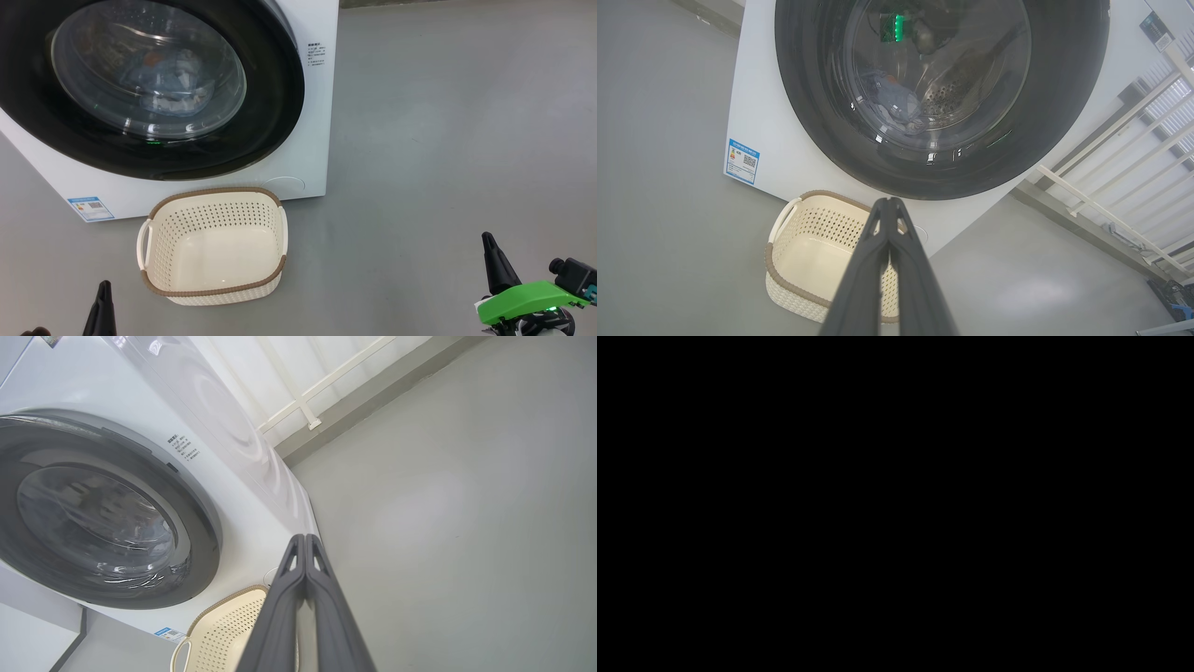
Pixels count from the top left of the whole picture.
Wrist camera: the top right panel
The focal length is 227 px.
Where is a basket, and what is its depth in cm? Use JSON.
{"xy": [816, 224], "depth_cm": 56.9}
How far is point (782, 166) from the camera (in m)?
0.52
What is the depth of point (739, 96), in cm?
42.9
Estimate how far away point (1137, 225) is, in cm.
169.7
